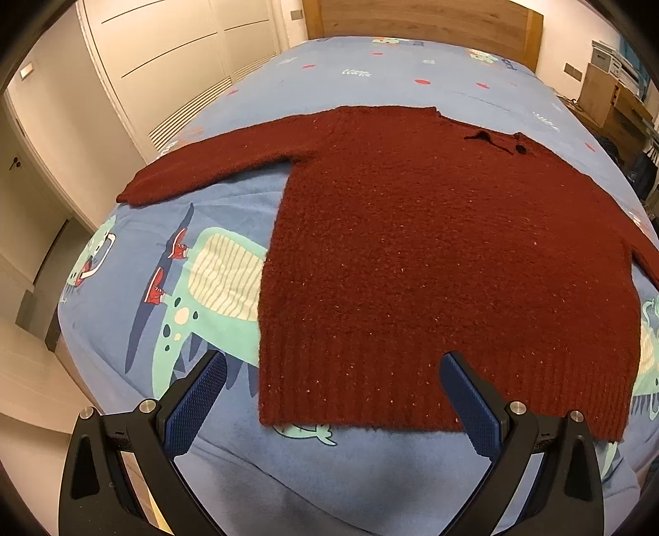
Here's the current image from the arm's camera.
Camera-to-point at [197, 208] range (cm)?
about 30.4 centimetres
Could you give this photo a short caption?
Knit sweater laid out on a bed
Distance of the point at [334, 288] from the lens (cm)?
about 21.0 centimetres
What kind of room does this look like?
A bedroom
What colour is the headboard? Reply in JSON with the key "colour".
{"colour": "brown"}
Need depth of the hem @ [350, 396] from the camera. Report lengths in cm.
about 17.0 centimetres
